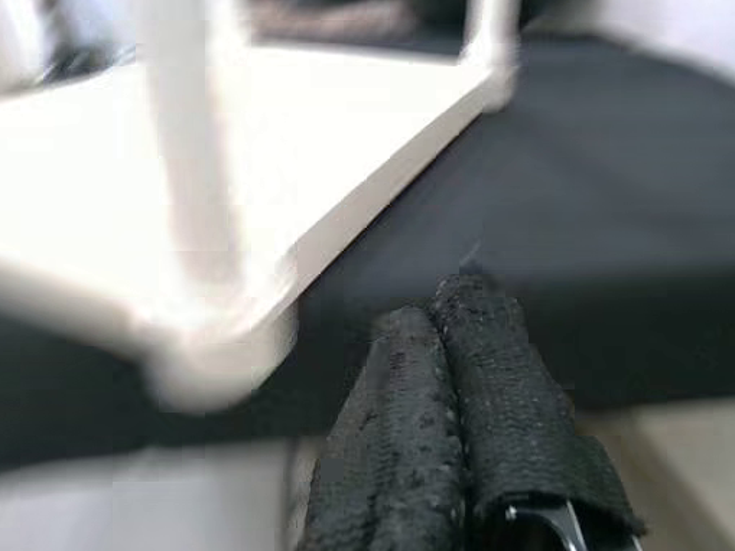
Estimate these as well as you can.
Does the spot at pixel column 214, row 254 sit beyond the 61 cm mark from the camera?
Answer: No.
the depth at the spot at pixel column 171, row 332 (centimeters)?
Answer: 28
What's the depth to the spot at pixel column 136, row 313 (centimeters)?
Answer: 30
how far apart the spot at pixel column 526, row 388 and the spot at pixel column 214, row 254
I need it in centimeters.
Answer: 21
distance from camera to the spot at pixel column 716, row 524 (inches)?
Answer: 34
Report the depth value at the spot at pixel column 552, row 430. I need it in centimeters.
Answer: 6
